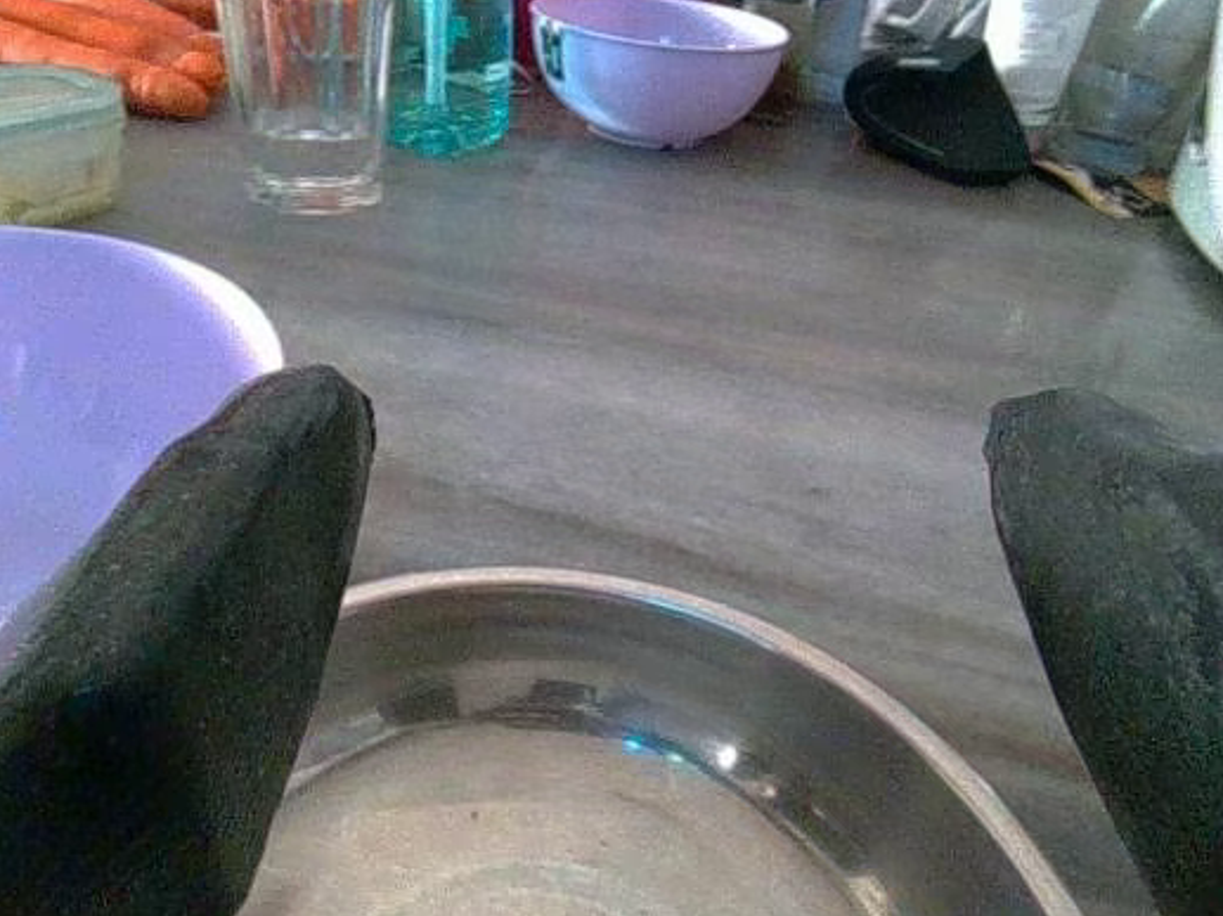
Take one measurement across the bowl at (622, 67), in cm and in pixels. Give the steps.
Real span: about 12.1 cm
Edge pixels: (539, 59), (768, 82)
Span in pixels = sqrt((768 - 539)^2 + (82 - 59)^2) = 230 px
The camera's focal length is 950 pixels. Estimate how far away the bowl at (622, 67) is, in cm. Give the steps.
Distance = focal length * real span / span in pixels = 950 * 12.1 / 230 = 50.0 cm
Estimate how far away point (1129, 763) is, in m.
0.07
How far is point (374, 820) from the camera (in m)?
0.17
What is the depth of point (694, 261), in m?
0.40
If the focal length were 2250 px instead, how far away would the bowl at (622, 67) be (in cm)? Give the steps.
Distance = focal length * real span / span in pixels = 2250 * 12.1 / 230 = 118.4 cm
